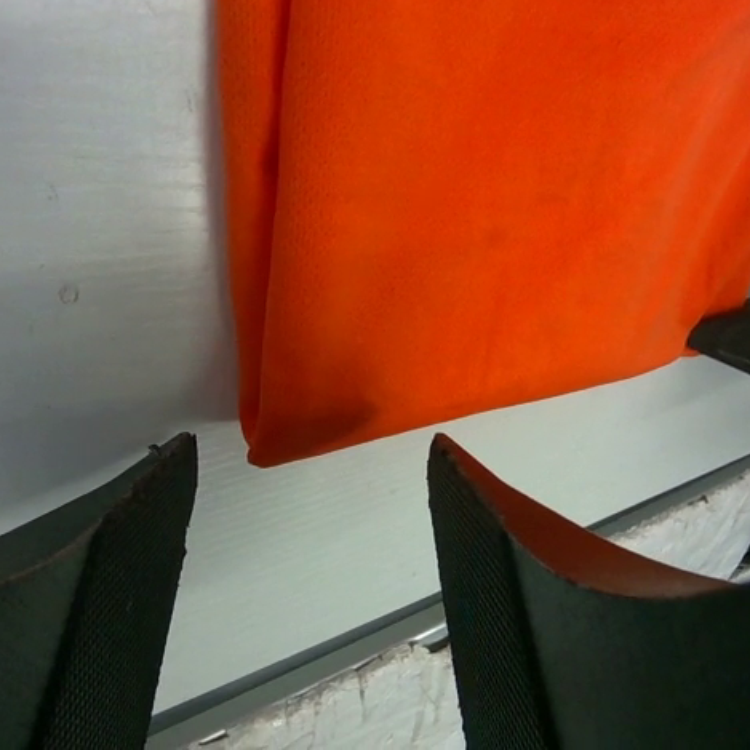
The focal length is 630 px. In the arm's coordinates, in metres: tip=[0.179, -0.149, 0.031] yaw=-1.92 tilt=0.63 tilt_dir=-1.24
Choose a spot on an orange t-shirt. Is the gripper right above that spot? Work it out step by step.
Orange t-shirt: pixel (498, 186)
Spot straight below the gripper: (273, 438)
Gap right in the image ≈ 0.065 m
Gap up in the image ≈ 0.060 m
Image right, in the arm's axes = (cos(yaw), sin(yaw)) = (cos(-1.92), sin(-1.92)) = (-0.342, -0.940)
Image up, in the arm's axes = (-sin(yaw), cos(yaw)) = (0.940, -0.342)
Move = gap right × image right + gap up × image up = 0.065 × (-0.342, -0.940) + 0.060 × (0.940, -0.342) = (0.034, -0.082) m
New position = tip + move = (0.179, -0.149) + (0.034, -0.082) = (0.213, -0.231) m
Distance to move = √(0.034² + (-0.082)²) = 0.089 m
Lined up (within 0.02 m)? 0.089 ≥ 0.02, so no
